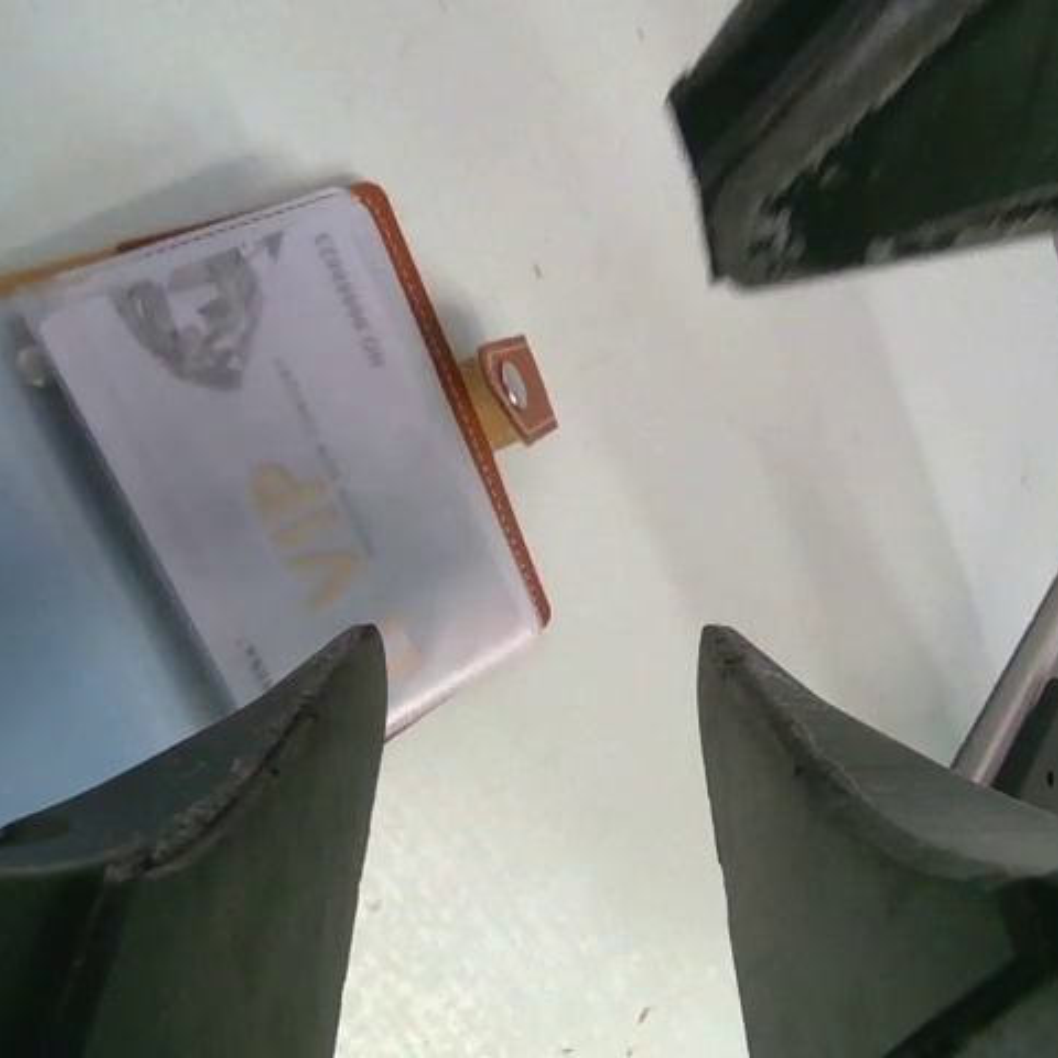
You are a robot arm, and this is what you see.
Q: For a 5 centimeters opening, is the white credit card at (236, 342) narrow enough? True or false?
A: false
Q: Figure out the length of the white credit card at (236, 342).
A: 9.4 centimeters
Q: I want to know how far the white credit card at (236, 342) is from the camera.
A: 16.2 centimeters
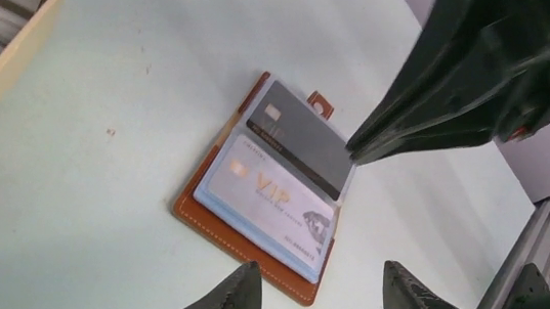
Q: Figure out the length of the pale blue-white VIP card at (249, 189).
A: 9.3 centimeters
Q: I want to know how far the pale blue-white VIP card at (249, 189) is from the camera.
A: 27.5 centimeters
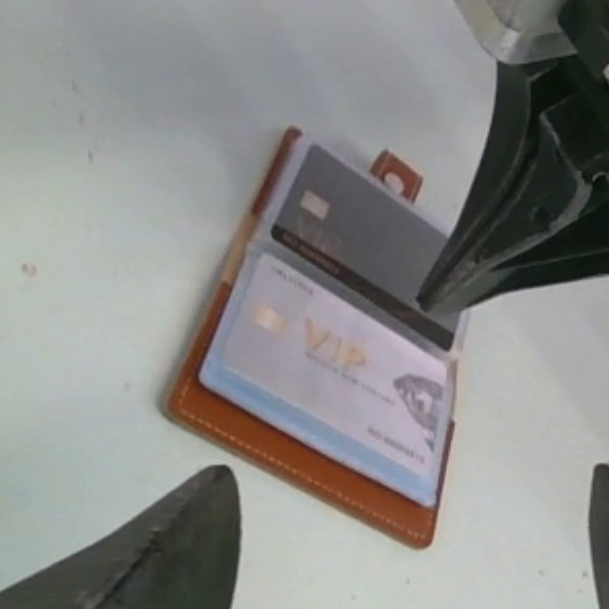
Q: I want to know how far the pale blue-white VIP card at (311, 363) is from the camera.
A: 30.9 centimeters
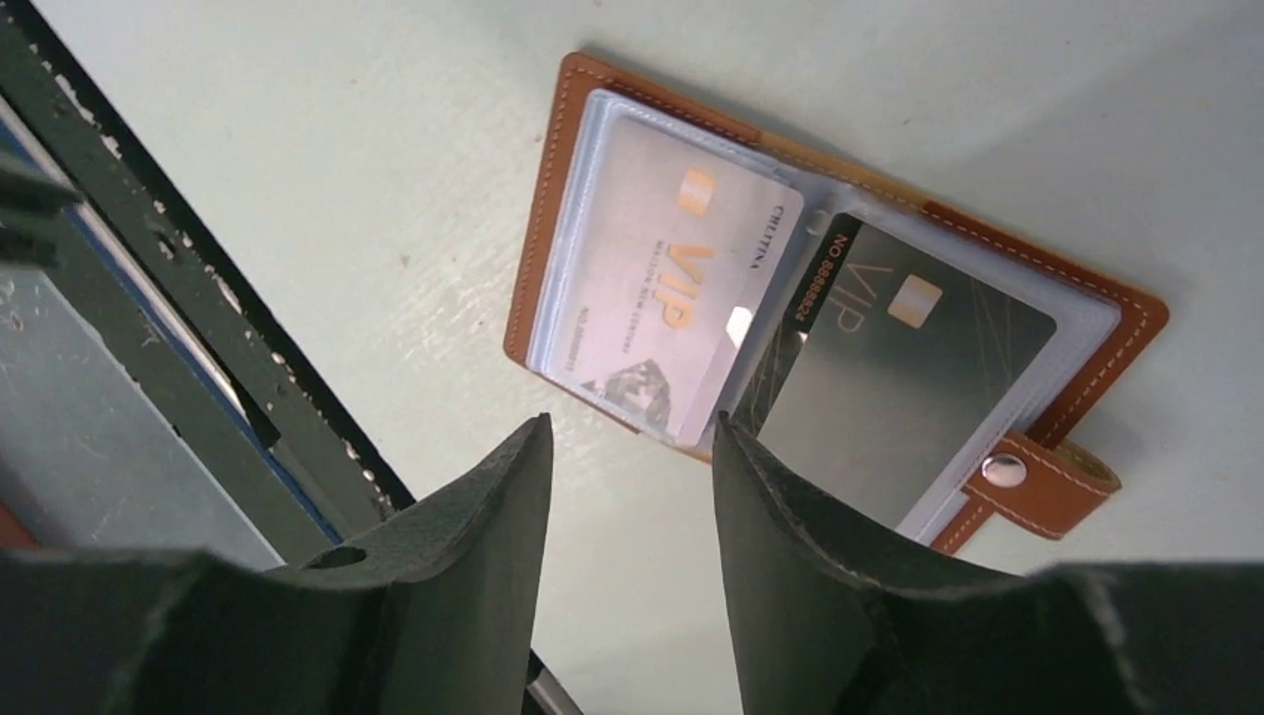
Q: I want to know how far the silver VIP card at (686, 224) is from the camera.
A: 17.0 centimeters
